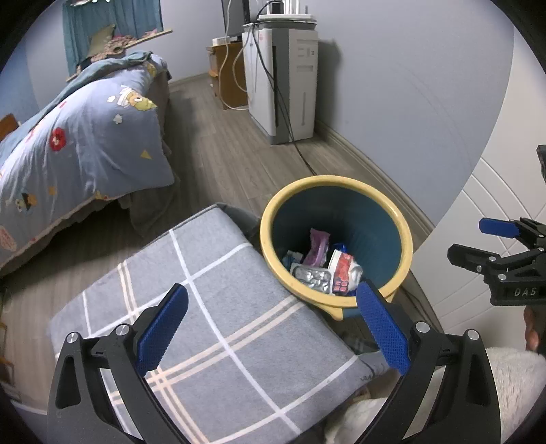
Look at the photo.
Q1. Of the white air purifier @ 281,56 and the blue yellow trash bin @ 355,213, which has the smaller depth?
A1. the blue yellow trash bin

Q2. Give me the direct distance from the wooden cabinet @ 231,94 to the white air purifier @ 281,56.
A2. 0.737 metres

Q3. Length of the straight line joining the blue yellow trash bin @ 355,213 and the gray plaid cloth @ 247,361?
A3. 0.354 metres

